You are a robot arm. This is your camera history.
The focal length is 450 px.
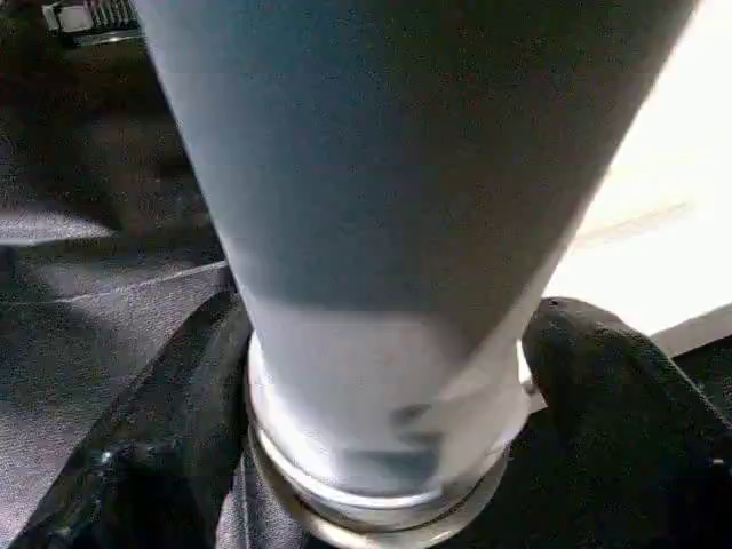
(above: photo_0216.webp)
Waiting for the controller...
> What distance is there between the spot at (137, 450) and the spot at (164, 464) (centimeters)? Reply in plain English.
Approximately 0.4cm.
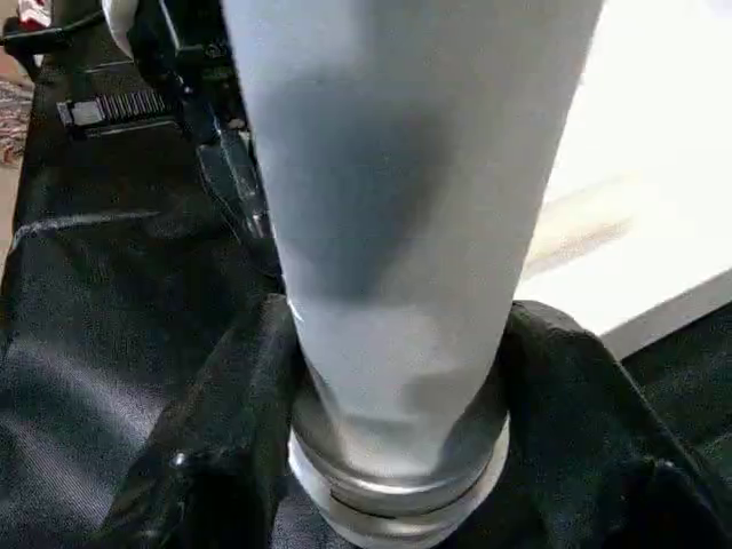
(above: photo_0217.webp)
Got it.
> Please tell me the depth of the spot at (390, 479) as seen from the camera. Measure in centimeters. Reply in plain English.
Estimated at 8.9cm.
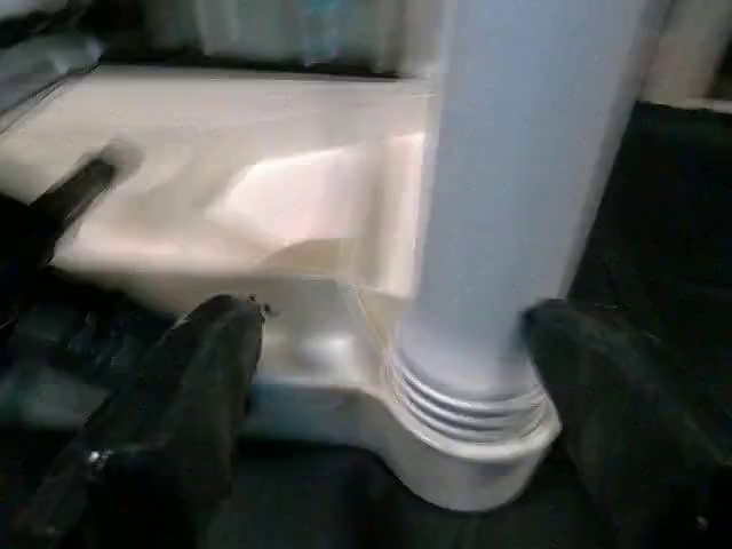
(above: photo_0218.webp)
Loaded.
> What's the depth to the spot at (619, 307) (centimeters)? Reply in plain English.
Roughly 22.7cm.
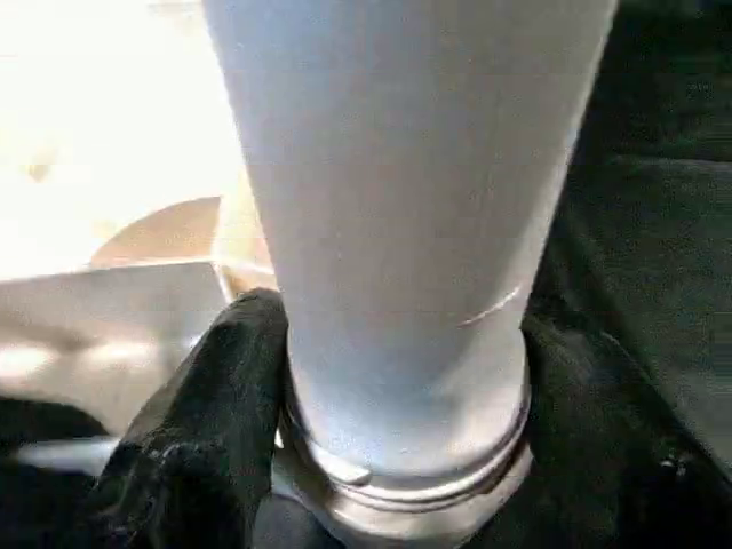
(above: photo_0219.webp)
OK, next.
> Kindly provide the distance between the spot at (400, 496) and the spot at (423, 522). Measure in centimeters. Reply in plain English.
That's roughly 0.7cm.
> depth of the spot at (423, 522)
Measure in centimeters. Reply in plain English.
It's roughly 8.6cm from the lens.
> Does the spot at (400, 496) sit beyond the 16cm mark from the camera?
no
